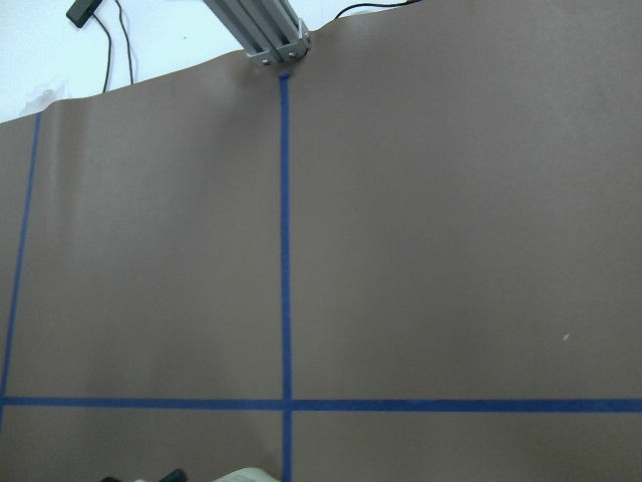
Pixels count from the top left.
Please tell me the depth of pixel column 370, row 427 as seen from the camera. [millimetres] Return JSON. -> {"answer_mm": 417}
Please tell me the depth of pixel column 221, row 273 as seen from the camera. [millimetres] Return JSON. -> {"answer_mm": 508}
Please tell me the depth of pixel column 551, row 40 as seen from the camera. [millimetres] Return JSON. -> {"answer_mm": 430}
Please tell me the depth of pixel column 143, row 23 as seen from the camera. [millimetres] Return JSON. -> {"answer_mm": 787}
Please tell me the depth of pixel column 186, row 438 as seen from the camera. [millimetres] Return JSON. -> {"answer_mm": 481}
